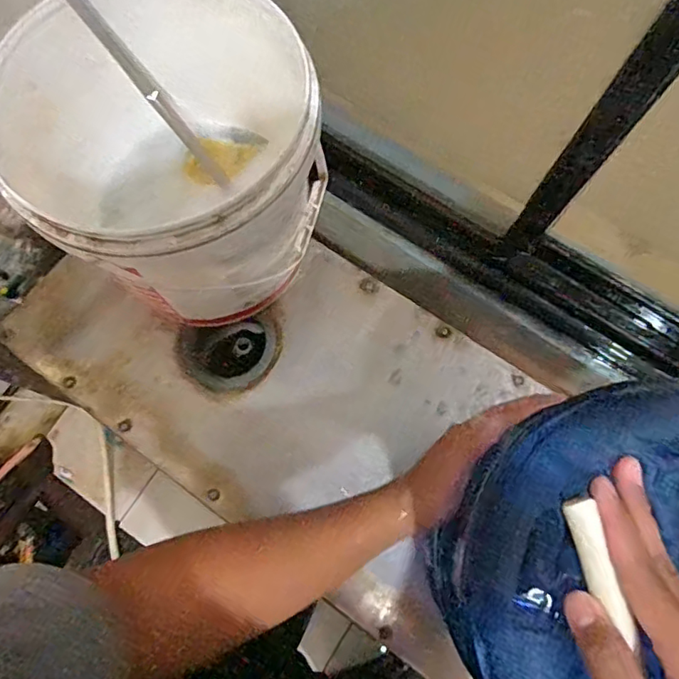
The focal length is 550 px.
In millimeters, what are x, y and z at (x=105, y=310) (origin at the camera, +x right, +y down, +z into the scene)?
(-316, -40, 739)

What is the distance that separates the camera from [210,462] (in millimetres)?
699

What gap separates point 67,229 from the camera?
0.459 metres

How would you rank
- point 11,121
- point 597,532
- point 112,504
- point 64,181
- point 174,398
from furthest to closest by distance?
point 112,504 > point 174,398 > point 64,181 > point 11,121 > point 597,532

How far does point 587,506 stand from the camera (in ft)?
0.982

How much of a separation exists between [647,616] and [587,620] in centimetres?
2.7

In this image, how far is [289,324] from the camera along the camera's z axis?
738 mm

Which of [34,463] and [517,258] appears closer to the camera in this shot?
[517,258]

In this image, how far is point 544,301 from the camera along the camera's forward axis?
2.323 feet

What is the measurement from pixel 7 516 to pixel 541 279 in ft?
4.708

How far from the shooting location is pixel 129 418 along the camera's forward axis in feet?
2.317

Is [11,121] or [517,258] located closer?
[11,121]

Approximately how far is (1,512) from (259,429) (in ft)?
3.603

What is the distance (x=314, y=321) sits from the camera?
74.2cm

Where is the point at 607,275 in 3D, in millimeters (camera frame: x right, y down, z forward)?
(328, -79, 673)

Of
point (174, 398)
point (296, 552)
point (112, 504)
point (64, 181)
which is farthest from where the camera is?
point (112, 504)

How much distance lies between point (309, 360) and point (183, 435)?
0.185 m

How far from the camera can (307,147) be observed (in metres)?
0.497

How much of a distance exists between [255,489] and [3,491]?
3.504ft

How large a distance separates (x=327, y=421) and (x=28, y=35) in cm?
53.4

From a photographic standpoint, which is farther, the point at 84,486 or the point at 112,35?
the point at 84,486

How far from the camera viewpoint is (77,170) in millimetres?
643

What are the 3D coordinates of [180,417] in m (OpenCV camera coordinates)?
(-0.204, 0.098, 0.712)
